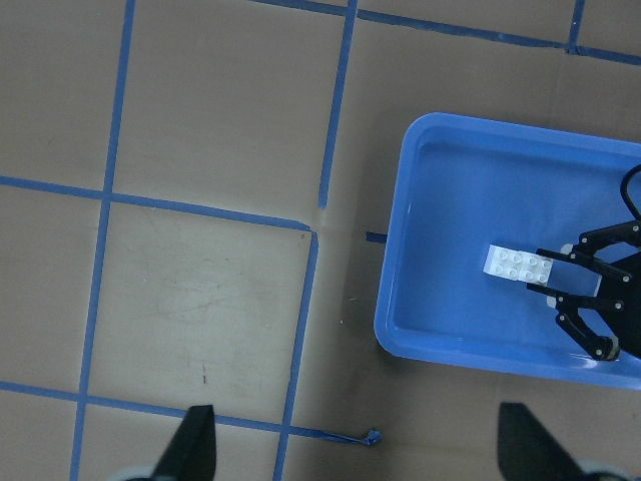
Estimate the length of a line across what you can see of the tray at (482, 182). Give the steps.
Physical size ≈ 26.5 cm
Edge pixels: (505, 372), (540, 128)
Apparent size = √((540 - 505)² + (372 - 128)²) = 246 px
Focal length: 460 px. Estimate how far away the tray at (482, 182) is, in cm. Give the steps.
Distance = focal length · physical size / apparent size = 460 · 26.5 / 246 = 49.6 cm
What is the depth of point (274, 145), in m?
0.519
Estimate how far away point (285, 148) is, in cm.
51.9
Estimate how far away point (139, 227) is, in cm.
52.7
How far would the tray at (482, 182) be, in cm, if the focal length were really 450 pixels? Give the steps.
Distance = focal length · physical size / apparent size = 450 · 26.5 / 246 = 48.5 cm
